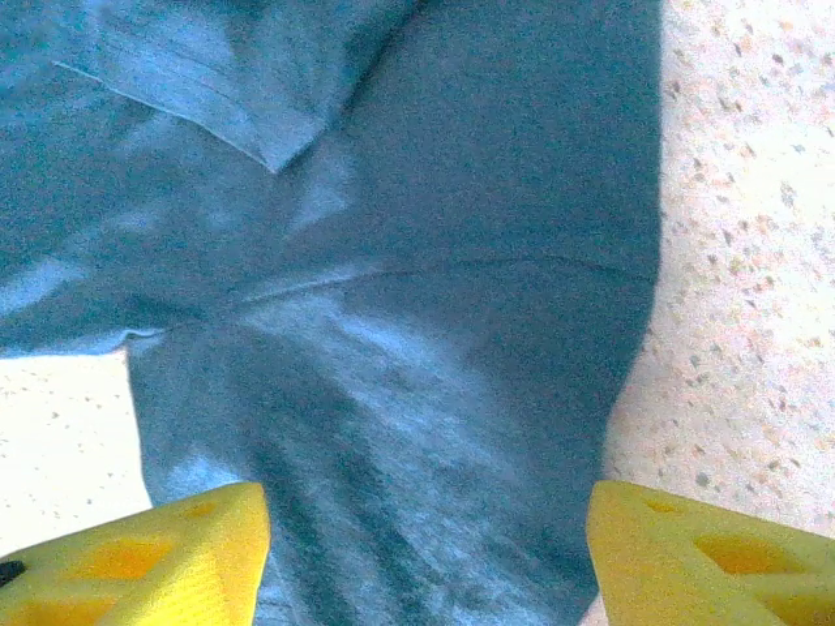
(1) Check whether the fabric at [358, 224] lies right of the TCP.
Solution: no
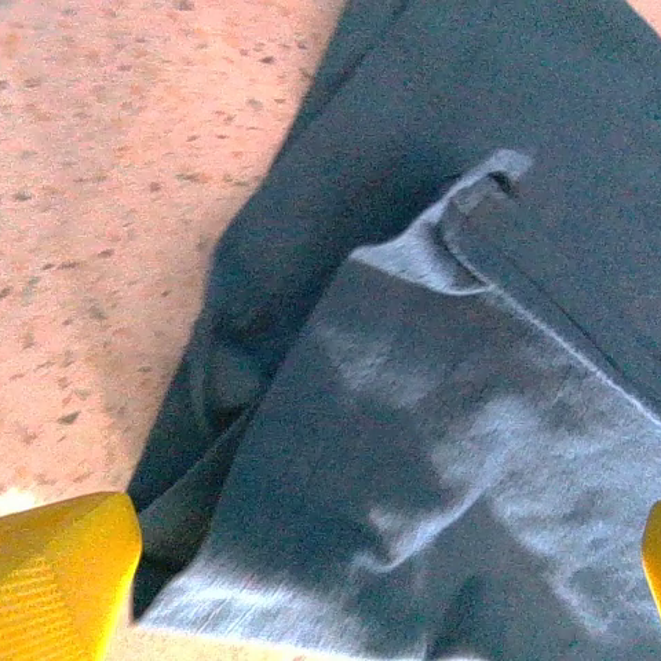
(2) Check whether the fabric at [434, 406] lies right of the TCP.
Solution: yes
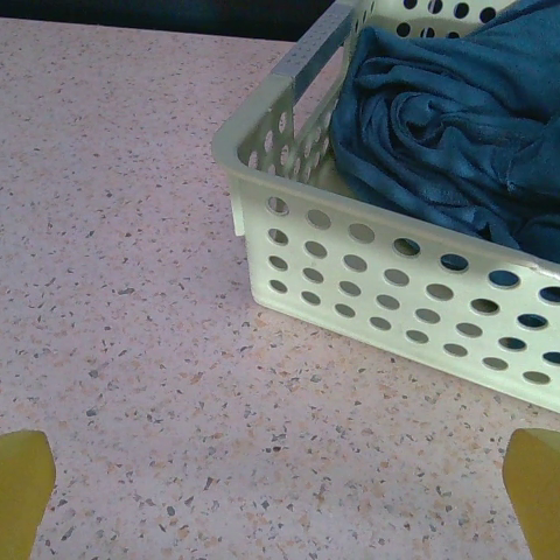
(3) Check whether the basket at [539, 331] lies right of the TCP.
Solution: yes
